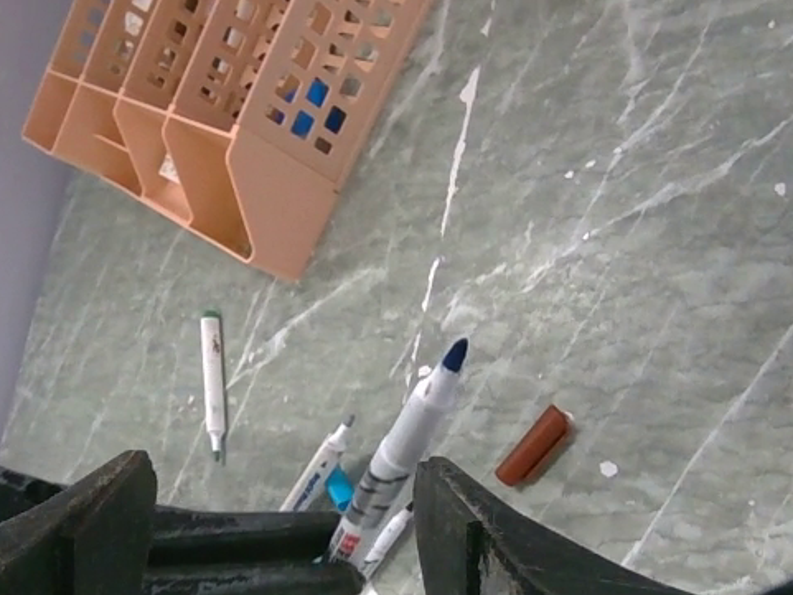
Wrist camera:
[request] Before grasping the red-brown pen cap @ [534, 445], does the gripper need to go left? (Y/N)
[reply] N
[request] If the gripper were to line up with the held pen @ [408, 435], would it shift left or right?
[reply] right
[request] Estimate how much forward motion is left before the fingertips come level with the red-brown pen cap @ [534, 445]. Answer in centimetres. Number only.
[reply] 10.5
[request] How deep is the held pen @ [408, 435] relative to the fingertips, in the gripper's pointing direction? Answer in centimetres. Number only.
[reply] 0.6
